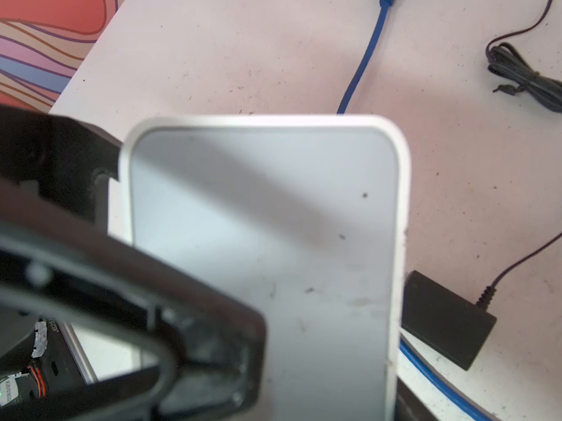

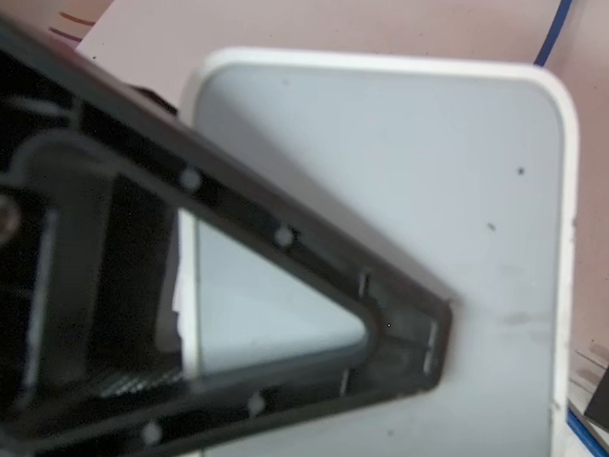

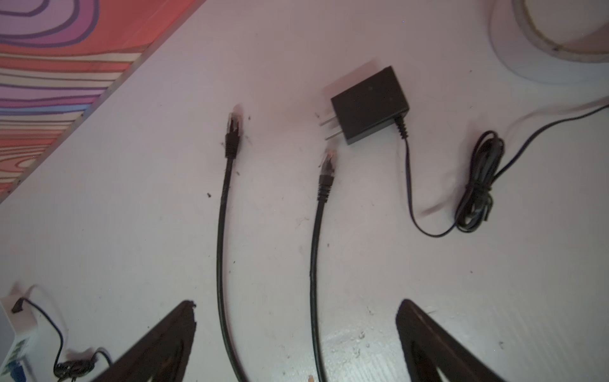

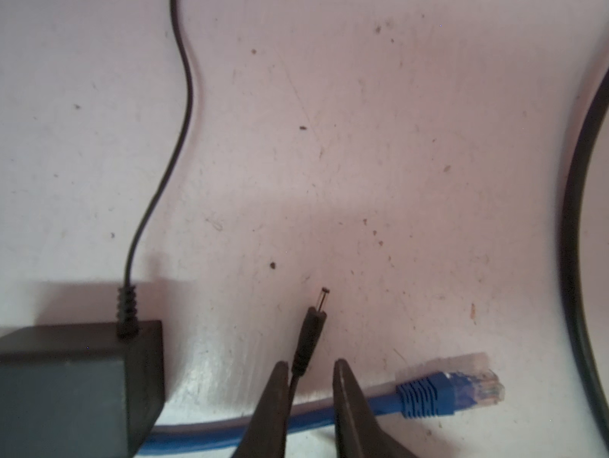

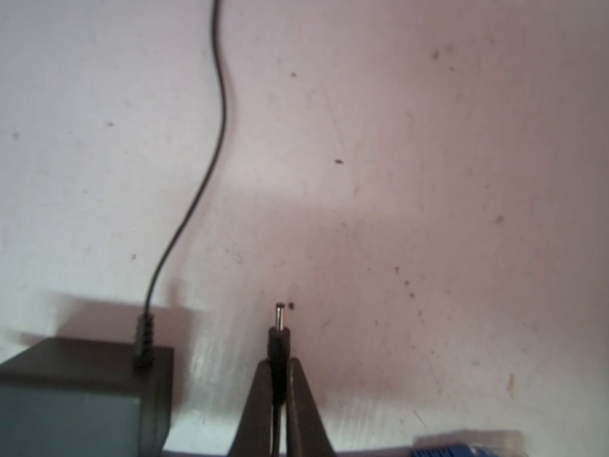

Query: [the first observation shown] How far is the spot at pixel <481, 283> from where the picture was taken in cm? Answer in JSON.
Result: {"answer_cm": 20}
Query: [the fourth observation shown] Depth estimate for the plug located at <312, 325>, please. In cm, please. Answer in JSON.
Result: {"answer_cm": 11}
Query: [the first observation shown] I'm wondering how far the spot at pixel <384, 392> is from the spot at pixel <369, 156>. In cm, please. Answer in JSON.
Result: {"answer_cm": 6}
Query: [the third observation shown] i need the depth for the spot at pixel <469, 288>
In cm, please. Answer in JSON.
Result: {"answer_cm": 16}
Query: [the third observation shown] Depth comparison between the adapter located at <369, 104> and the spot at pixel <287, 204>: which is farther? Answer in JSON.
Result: {"answer": "spot at pixel <287, 204>"}
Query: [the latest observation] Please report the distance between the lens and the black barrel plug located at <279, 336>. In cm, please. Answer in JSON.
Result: {"answer_cm": 9}
